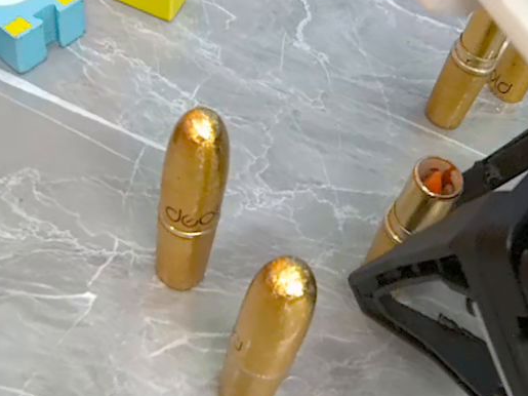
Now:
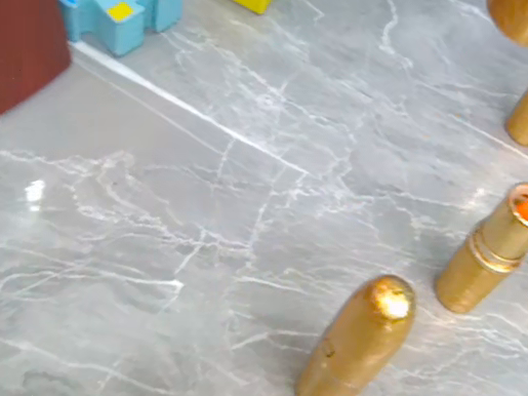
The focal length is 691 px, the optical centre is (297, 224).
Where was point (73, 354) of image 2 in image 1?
out of view
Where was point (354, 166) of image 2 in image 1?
[272, 163]
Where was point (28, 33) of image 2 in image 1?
out of view
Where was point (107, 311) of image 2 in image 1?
[15, 330]
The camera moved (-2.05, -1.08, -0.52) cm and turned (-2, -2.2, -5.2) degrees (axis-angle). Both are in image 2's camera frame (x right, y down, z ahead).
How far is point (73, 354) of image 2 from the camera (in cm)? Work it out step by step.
Match in image 1: out of view, so can't triangulate
Depth by eye ≈ 22.1 cm
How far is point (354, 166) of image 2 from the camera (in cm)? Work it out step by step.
Match in image 1: (272, 163)
Lens distortion: small
Without the rotation = (272, 163) rotated by (2, 2.2, 5.2) degrees = (305, 138)
Parallax in x = 305 - 354 = -49 px
Pixels from centre = 305 - 297 = 8 px
Depth = (focal length * move right - pixels from centre * move ahead) / parallax = (691 * (-2.05) - 8 * (-0.52)) / (-49) = (-1416.55 - (-4.16)) / (-49) = -1412.39 / (-49) = 28.8 cm
